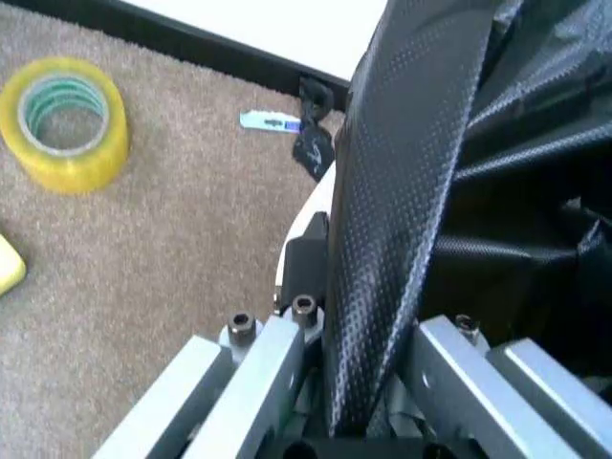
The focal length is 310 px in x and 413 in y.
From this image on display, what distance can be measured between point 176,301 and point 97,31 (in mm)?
324

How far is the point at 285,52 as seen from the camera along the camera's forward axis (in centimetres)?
48.6

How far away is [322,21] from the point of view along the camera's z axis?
443 millimetres

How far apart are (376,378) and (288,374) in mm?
23

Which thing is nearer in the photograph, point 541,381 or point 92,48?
point 541,381

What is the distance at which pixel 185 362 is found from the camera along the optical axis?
0.247 ft

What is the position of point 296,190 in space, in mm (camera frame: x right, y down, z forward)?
(-11, -49, 499)

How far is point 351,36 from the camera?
46.2cm

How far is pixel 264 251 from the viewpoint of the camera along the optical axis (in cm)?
45.2

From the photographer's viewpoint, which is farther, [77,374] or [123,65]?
[123,65]

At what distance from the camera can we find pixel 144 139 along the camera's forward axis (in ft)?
1.42

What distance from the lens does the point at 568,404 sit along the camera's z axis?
6.6cm

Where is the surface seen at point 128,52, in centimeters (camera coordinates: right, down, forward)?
(-26.3, -20.1, 45.9)

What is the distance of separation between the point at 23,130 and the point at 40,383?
0.688 feet

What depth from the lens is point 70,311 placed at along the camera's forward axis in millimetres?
345

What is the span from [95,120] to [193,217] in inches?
6.48

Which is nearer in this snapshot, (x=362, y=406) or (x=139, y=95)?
(x=362, y=406)
